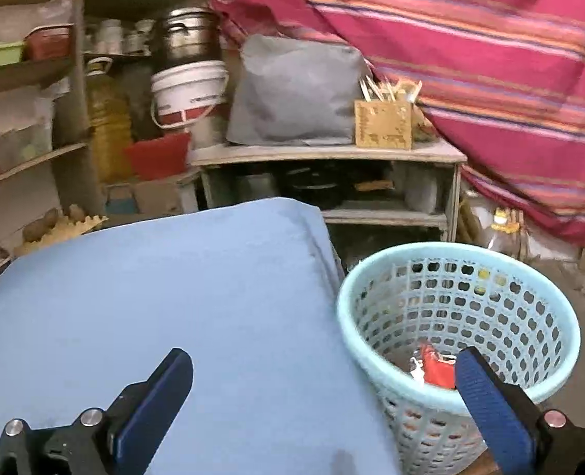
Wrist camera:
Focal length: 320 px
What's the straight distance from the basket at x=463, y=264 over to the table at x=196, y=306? 33.2 centimetres
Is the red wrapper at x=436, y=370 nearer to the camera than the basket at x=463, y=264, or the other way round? The red wrapper
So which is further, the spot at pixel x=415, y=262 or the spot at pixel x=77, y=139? The spot at pixel x=77, y=139
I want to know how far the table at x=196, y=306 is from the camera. 34.5 centimetres
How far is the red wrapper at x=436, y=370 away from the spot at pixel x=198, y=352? 25.6 centimetres
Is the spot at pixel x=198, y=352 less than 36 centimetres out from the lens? Yes
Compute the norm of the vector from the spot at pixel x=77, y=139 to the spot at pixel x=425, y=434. 113.5 centimetres
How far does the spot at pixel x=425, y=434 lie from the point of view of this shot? 21.1 centimetres
